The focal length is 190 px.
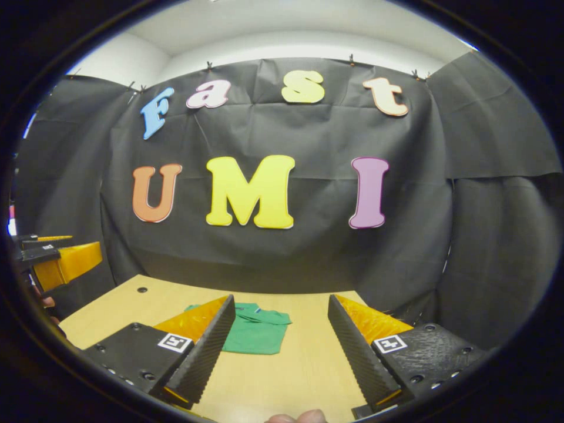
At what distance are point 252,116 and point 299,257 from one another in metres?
0.707

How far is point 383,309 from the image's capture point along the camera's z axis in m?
0.661

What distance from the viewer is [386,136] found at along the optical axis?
0.664 m

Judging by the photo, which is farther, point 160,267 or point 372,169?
point 160,267

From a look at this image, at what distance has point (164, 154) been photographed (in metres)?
0.733

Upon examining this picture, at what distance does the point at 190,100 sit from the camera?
2.377 ft

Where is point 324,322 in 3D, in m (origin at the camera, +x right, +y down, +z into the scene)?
(0.146, 0.436, 0.539)

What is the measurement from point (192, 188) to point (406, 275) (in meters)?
1.020

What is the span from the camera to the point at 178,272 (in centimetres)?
74.2

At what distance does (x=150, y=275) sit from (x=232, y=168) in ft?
2.471

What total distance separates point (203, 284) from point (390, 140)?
1102mm

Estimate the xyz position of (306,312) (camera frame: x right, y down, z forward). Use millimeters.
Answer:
(93, 430, 608)

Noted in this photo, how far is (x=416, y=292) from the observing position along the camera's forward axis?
2.035ft

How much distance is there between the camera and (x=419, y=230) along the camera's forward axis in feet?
2.112

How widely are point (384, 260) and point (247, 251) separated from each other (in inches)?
22.77

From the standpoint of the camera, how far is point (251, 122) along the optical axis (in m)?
0.727

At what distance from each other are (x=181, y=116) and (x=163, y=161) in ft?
0.916

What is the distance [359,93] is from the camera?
68.5cm

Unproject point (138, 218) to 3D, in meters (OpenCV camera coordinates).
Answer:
(-0.706, 0.035, 0.728)
